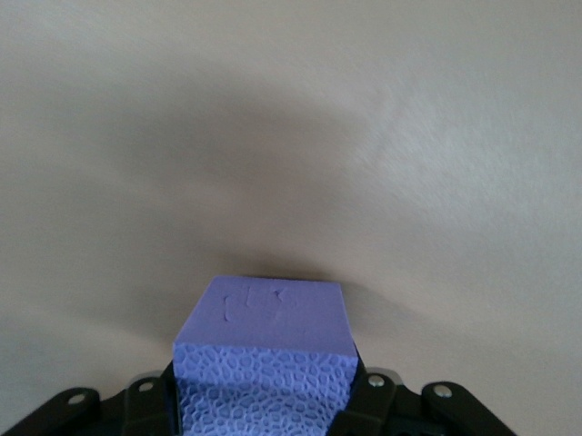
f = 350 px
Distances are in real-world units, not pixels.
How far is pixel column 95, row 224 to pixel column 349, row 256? Roughly 13.3 centimeters in a straight line.
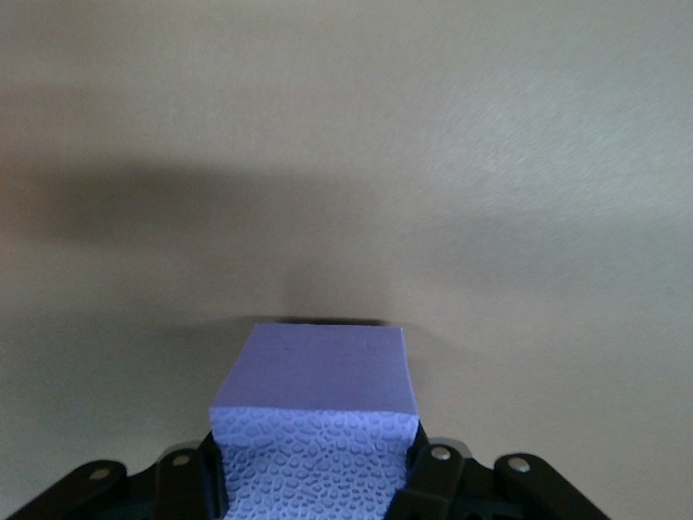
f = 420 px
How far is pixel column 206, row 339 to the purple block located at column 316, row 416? Roughly 8.8 centimeters in a straight line.
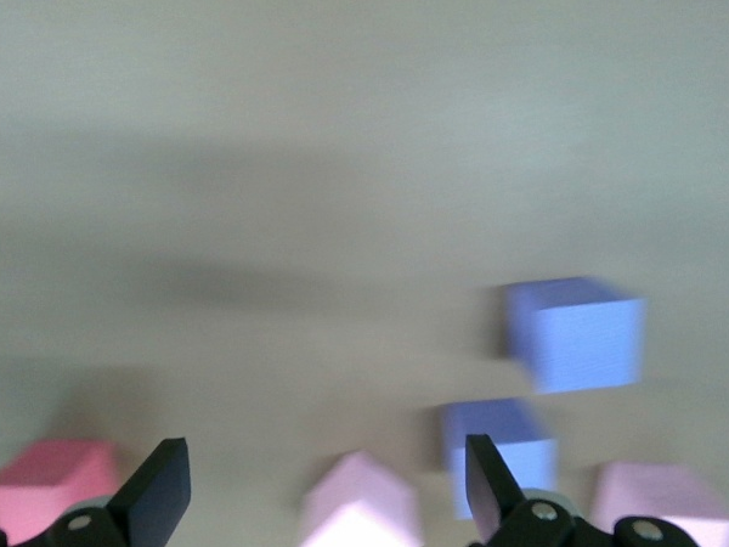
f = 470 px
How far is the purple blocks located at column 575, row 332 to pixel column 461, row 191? Roughly 12.3 centimeters in a straight line.
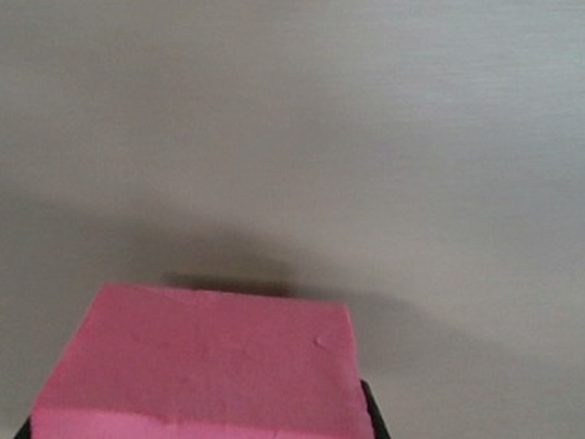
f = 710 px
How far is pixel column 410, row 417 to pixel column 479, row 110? Roughly 9.0 centimeters in a straight line.
